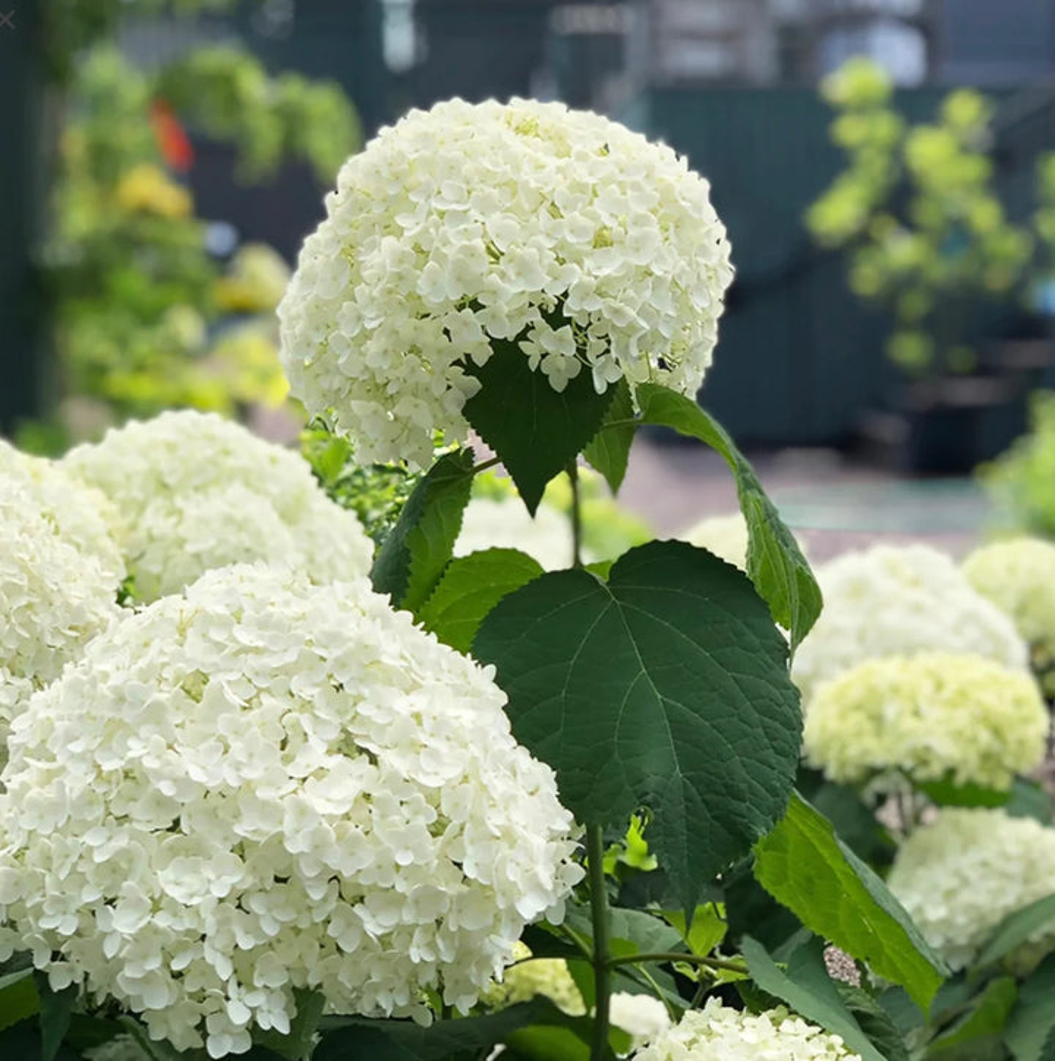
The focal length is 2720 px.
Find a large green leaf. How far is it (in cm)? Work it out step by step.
Pixel: (655, 701)
Endpoints: (550, 575), (764, 833)
Size in pixels = sqrt((764 - 550)^2 + (833 - 575)^2) = 335 px
Actual size: about 14.5 cm
Depth = focal length * actual size / size in pixels = 2720 * 14.5 / 335 = 117.7 cm
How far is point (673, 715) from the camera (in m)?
1.177
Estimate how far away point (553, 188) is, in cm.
118.5
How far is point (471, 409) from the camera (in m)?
1.187
